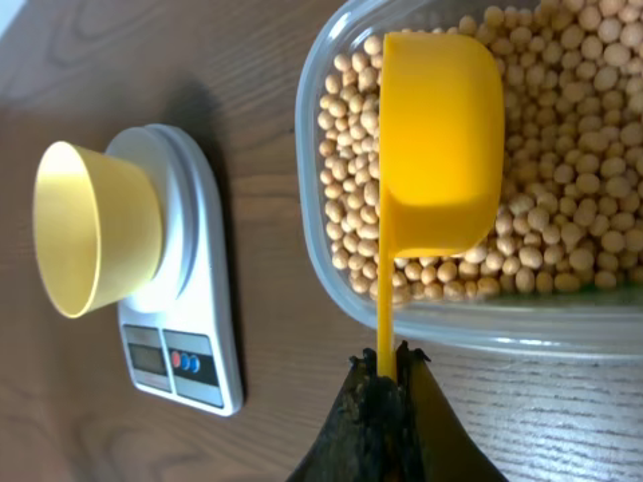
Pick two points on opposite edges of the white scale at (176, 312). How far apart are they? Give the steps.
Actual size ≈ 21.6 cm
Edges: (153, 124), (186, 405)
Size in the image = √((186 − 153)² + (405 − 124)²) = 283 px
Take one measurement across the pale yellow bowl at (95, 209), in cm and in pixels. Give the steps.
Actual size ≈ 9.9 cm
Edges: (98, 153), (98, 307)
Size in the image = 307 − 153 = 154 px
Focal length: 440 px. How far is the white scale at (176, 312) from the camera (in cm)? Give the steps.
Depth = focal length × actual size ÷ size in the image = 440 × 21.6 ÷ 283 = 33.6 cm
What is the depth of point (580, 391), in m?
0.178
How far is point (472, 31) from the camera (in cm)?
14.1
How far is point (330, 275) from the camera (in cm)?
15.8
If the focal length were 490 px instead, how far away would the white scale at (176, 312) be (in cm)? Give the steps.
Depth = focal length × actual size ÷ size in the image = 490 × 21.6 ÷ 283 = 37.4 cm
